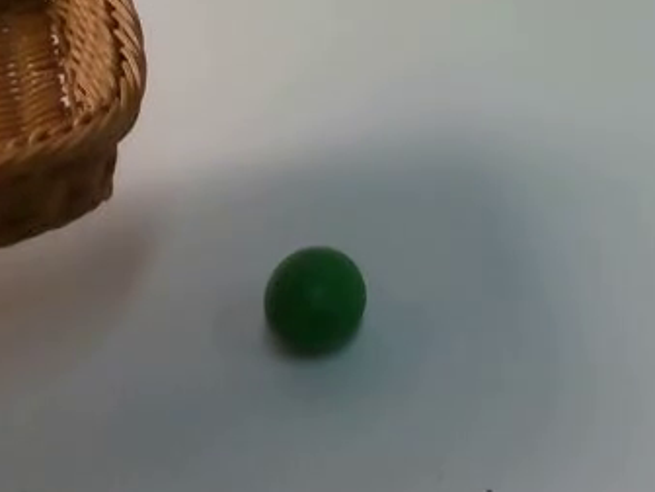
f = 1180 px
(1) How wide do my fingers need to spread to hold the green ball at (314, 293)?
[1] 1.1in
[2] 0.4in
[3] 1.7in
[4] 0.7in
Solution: [3] 1.7in
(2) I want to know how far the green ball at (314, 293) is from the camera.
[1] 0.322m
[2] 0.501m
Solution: [2] 0.501m
